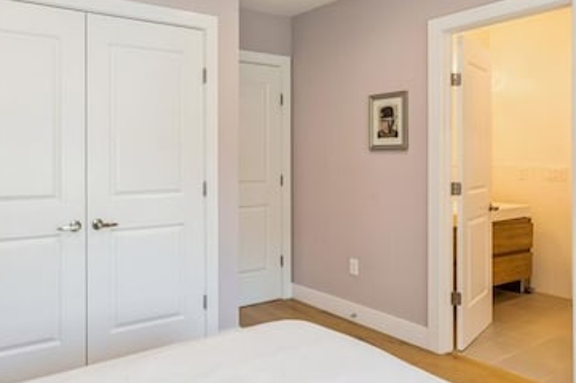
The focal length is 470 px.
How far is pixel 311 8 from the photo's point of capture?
3.95 m

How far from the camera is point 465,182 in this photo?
325cm

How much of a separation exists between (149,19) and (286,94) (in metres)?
1.76

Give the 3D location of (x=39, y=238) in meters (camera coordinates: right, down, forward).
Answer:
(-1.30, 0.25, 2.35)

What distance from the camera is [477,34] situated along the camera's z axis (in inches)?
148

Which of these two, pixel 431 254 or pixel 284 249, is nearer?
pixel 431 254

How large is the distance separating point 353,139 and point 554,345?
75.2 inches

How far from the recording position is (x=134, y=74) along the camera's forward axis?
8.63 ft

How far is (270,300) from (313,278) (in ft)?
1.45

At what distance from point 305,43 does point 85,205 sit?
95.9 inches

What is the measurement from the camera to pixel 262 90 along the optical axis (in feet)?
13.4

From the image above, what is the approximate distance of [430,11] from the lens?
314 centimetres

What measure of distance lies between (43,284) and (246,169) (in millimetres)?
2017

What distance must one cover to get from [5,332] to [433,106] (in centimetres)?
282

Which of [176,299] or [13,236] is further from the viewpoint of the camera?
[176,299]

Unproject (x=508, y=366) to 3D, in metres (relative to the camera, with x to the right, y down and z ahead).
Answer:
(1.30, 1.04, 3.09)

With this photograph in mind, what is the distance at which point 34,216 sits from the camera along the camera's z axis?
2.33 m

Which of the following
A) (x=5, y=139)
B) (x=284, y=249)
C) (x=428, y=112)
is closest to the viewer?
(x=5, y=139)

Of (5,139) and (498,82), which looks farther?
(498,82)

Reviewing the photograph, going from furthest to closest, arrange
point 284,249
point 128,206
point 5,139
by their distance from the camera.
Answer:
point 284,249, point 128,206, point 5,139

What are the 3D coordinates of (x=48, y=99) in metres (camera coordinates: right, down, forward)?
(-1.26, -0.48, 2.33)

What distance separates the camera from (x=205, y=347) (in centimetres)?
164

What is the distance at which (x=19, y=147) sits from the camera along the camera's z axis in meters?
2.26
